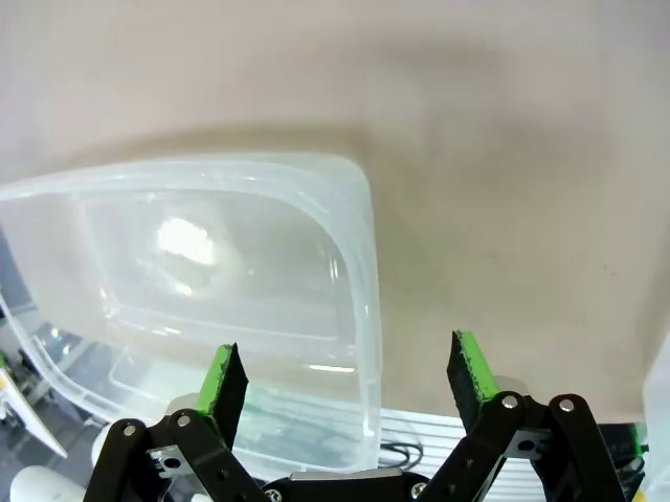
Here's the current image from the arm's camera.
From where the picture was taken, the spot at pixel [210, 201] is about 25 cm away.
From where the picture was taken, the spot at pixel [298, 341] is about 29 cm away.
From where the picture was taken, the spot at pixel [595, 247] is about 19 cm away.
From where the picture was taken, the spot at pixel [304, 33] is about 18 cm away.
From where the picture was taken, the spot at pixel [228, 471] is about 8 cm away.
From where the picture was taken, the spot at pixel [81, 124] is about 25 cm away.
